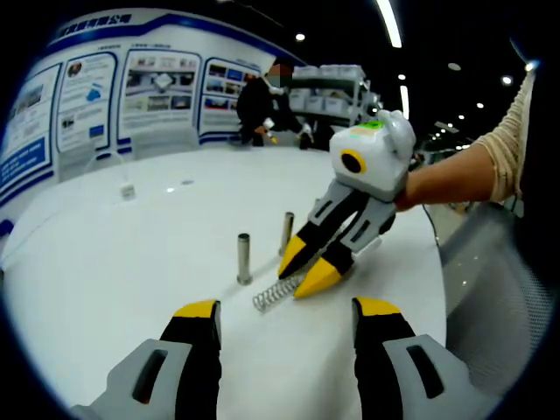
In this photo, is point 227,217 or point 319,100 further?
point 319,100

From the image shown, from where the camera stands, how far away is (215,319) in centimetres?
7.7

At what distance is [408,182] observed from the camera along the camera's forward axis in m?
0.19

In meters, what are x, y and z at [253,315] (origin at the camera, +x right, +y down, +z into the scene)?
(-0.027, 0.094, 0.152)

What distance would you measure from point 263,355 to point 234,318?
4.6cm

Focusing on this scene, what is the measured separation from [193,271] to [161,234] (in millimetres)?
102

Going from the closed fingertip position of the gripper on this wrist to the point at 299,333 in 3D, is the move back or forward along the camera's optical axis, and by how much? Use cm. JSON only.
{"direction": "forward", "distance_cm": 2.4}

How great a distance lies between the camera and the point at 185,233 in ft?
0.82

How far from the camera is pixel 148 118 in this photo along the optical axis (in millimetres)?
1387

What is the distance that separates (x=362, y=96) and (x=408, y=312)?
3205mm

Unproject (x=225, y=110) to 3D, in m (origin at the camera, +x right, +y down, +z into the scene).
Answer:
(-0.759, -1.369, 2.105)

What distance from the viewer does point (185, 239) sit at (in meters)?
0.24

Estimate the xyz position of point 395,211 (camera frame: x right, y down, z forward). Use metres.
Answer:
(0.109, -0.003, 0.158)

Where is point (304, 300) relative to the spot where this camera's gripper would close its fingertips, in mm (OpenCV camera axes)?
(19, 30, 60)

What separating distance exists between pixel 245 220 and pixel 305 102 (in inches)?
109.70

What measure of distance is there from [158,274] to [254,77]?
2893 millimetres

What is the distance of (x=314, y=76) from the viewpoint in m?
2.15

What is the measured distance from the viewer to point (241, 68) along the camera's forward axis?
1.95 m

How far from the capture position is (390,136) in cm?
13.2

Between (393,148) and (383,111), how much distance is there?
0.04 meters

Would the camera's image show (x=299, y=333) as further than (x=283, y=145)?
No

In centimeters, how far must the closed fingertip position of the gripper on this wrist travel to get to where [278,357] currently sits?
5.6

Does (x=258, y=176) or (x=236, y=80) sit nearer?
(x=258, y=176)

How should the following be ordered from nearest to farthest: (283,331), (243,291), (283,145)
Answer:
1. (283,331)
2. (243,291)
3. (283,145)

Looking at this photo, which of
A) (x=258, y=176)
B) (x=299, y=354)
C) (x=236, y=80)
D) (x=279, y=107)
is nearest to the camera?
(x=299, y=354)

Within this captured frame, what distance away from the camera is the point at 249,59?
6.388 ft

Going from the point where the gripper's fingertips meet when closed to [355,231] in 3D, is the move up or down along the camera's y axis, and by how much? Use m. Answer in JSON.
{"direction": "up", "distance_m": 0.042}
